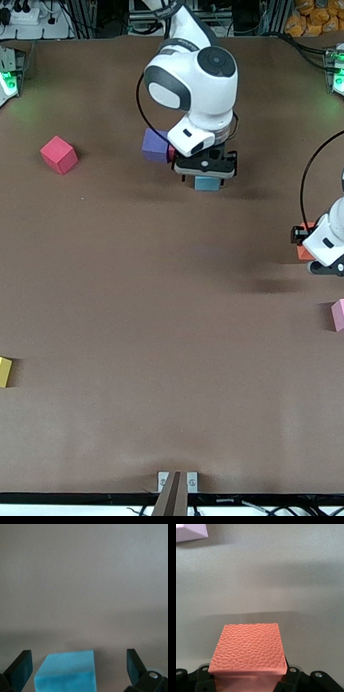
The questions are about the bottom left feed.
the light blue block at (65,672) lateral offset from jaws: left by 14 mm
